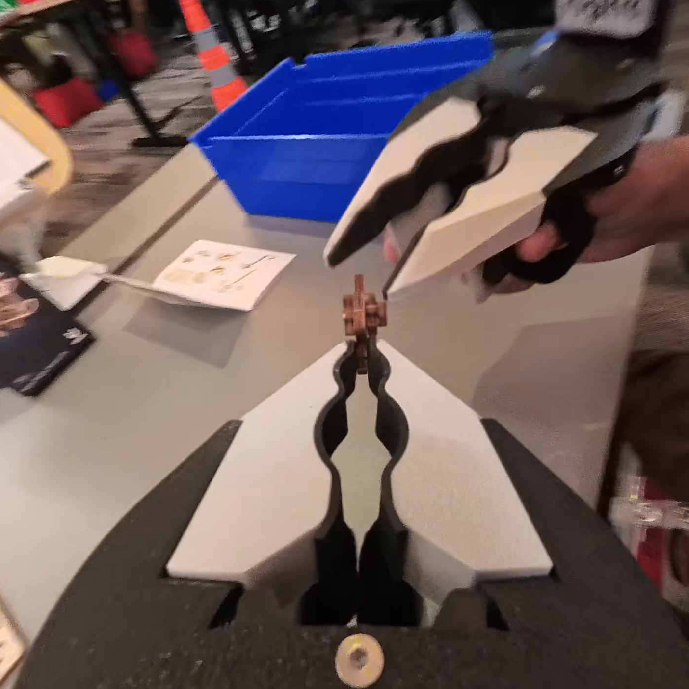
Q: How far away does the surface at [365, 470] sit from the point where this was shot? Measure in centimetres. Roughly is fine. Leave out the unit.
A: 27
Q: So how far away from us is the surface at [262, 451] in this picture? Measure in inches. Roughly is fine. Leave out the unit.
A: 3
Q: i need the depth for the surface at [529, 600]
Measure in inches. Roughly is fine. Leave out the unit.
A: 2
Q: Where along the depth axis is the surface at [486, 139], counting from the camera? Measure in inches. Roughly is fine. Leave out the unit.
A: 8
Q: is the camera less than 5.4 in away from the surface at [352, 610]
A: No
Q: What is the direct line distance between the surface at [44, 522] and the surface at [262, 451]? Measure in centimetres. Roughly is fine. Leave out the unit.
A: 35
